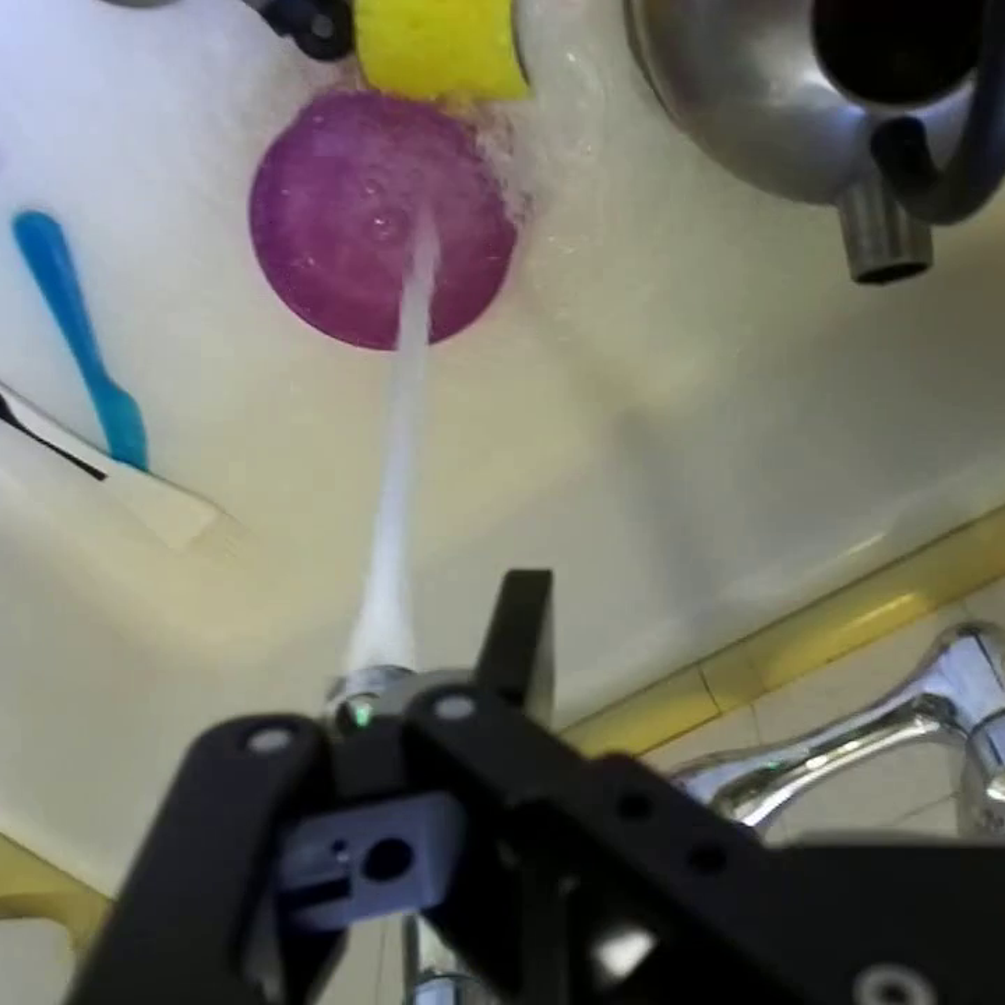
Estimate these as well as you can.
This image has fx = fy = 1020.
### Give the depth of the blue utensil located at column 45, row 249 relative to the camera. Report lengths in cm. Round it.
51 cm

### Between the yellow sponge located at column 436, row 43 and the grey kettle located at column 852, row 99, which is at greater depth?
the yellow sponge

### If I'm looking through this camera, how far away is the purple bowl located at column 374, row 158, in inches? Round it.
18 in

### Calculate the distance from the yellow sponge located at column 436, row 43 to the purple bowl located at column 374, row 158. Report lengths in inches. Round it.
2 in

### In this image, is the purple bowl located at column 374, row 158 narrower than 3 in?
no

